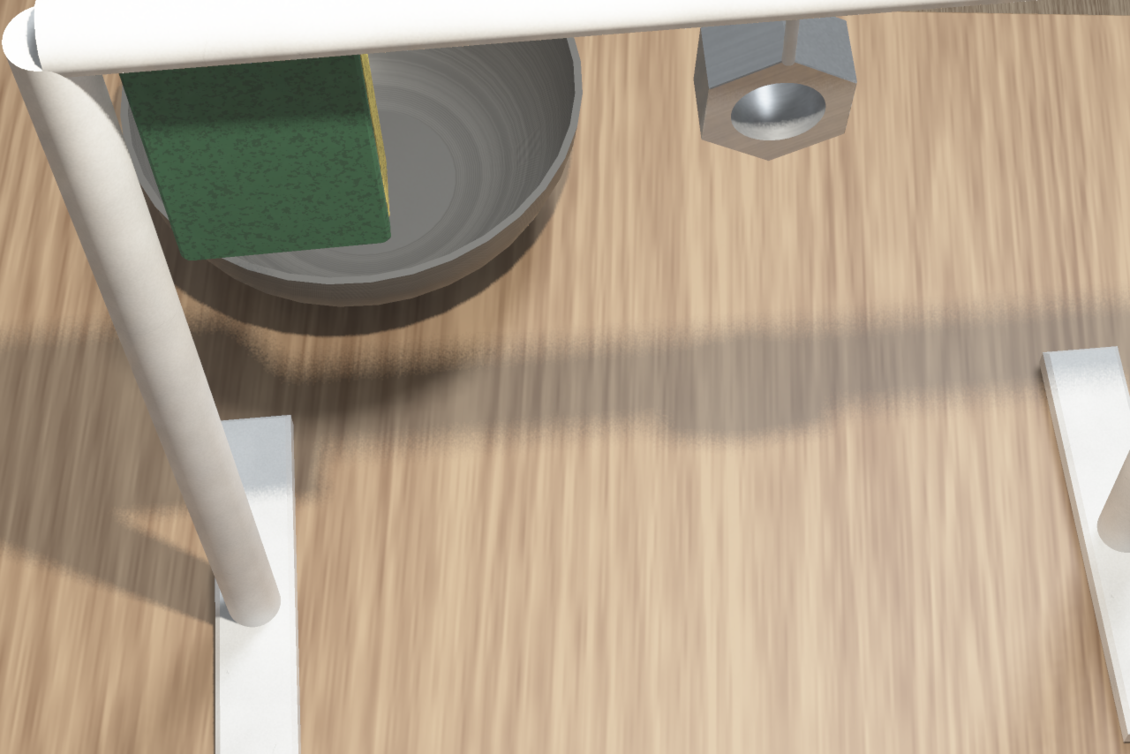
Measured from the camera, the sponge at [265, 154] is 55cm away.
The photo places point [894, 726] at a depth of 78cm.
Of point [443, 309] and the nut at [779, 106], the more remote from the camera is point [443, 309].
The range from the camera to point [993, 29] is 94cm.
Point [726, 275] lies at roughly 88cm from the camera.
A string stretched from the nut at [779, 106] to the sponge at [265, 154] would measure 14cm.
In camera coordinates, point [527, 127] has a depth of 89cm.
